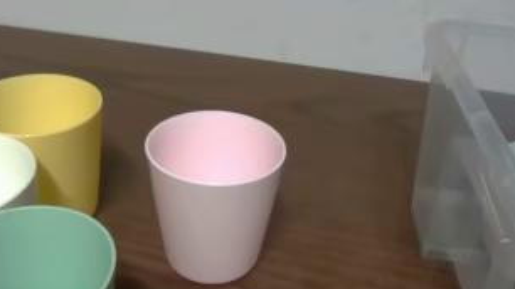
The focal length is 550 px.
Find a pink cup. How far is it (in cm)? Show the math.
Pixel: (214, 150)
Edges: (208, 111), (240, 276)
Apparent span = sqrt((240 - 208)**2 + (276 - 111)**2) = 168 px
Actual span ~ 10.2 cm
Depth = focal length * actual span / apparent span = 550 * 10.2 / 168 = 33.4 cm
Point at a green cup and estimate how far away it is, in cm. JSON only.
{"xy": [21, 267], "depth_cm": 25.4}
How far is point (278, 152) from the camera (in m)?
0.306
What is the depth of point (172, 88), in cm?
54.3
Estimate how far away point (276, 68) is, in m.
0.610
